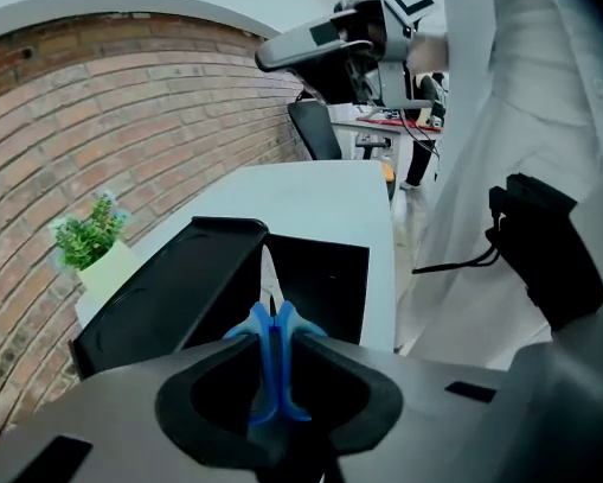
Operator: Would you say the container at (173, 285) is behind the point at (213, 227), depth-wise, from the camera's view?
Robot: No
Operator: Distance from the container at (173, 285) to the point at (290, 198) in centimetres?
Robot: Around 34.5cm
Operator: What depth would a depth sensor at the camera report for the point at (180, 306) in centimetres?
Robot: Around 13.3cm
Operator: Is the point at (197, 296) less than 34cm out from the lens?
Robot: Yes
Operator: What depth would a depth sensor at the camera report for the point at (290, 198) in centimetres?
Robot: Around 44.4cm
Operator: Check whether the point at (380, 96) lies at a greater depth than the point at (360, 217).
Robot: No
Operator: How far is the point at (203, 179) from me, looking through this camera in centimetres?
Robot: Around 62.4cm
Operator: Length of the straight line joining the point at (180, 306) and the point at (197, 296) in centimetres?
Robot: Around 1.9cm
